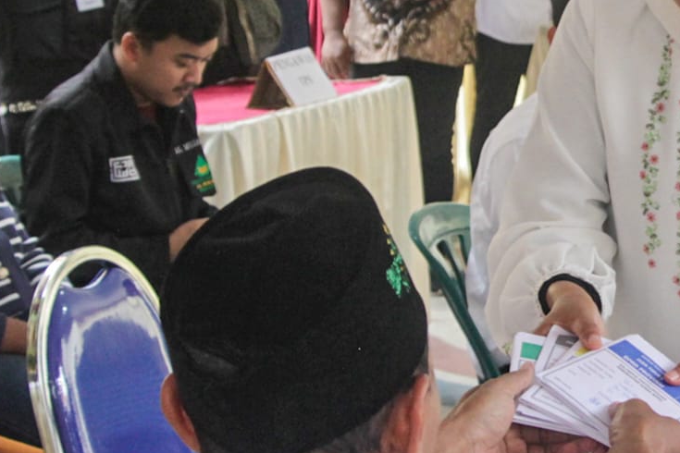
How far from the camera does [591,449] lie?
1572 mm

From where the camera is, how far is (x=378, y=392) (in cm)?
110

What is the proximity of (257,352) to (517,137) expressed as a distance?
6.60 feet

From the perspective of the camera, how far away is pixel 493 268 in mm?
1932

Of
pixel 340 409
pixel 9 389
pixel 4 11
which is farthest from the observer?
pixel 4 11

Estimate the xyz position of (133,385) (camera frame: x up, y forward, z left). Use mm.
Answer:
(-240, 2305, 310)

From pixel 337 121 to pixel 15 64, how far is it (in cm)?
94

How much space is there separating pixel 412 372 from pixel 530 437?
0.52m

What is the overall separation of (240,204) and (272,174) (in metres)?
3.19

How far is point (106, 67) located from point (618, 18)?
1.85m

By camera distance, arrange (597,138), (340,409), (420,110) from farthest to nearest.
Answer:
(420,110), (597,138), (340,409)

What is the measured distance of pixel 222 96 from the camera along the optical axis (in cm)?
472

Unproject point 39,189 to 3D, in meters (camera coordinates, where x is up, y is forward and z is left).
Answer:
(0.08, 3.43, 0.67)

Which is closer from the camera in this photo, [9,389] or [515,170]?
[515,170]

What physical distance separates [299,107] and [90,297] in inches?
84.4

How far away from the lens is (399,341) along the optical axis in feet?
3.66

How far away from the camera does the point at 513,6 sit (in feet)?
19.8

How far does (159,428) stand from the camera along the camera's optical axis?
2.28 meters

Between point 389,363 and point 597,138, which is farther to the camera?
point 597,138

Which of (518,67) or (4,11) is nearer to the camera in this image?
(4,11)

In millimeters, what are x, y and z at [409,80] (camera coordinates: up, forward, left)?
(511, 5224, -243)

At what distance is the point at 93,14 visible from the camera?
14.0ft

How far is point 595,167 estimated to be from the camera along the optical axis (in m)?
1.87
